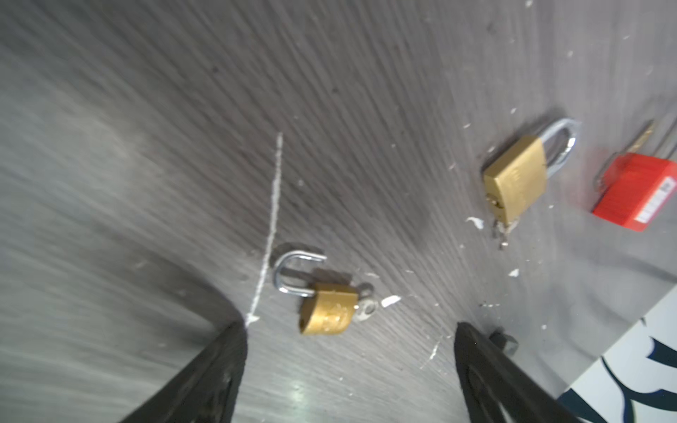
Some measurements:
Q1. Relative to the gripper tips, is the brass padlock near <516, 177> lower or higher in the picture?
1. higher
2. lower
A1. 1. higher

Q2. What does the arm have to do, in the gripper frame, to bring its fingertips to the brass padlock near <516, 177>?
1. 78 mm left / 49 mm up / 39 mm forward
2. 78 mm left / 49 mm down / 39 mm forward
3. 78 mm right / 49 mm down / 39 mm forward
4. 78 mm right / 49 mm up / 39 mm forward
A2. 4. 78 mm right / 49 mm up / 39 mm forward

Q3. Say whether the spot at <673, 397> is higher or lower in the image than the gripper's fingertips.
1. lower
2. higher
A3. 1. lower

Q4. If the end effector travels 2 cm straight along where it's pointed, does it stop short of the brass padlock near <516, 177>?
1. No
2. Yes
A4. 2. Yes

